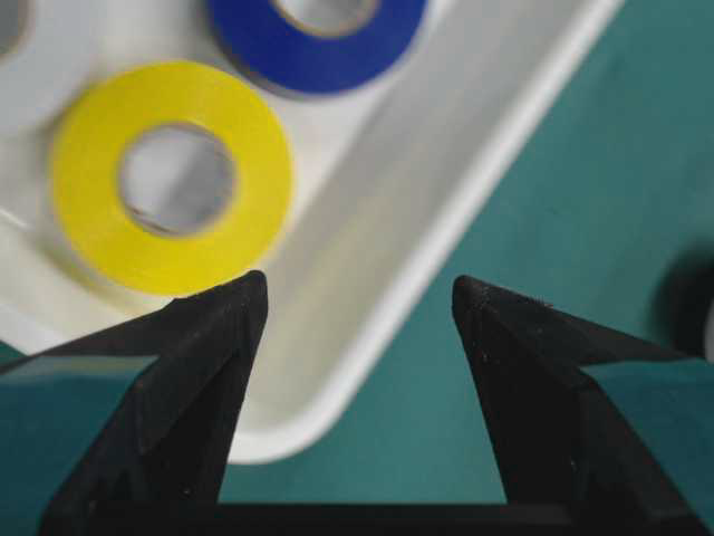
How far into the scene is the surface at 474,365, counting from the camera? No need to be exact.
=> about 150 mm
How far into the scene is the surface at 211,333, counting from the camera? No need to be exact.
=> about 124 mm
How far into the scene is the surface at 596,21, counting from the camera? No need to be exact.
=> about 227 mm
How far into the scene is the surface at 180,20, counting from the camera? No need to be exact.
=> about 235 mm
